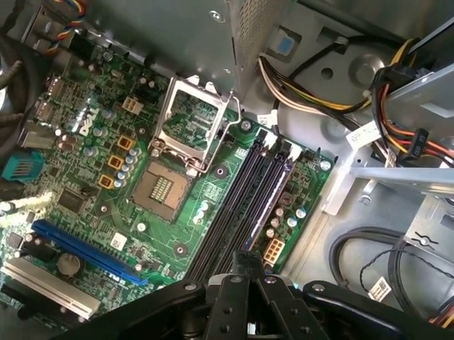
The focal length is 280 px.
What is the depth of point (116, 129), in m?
0.237
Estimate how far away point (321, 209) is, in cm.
23.6
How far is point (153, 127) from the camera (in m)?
0.236
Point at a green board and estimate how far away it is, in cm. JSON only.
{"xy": [86, 149], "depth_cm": 23.0}
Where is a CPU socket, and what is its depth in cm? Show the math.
Pixel: (162, 189)
Endpoints: (140, 179), (182, 201)
Size in the image = √((182 − 140)² + (201 − 179)²) = 47 px
Physical size ≈ 4.0 cm
Distance = focal length × physical size / size in the image = 280 × 4.0 / 47 = 23.8 cm
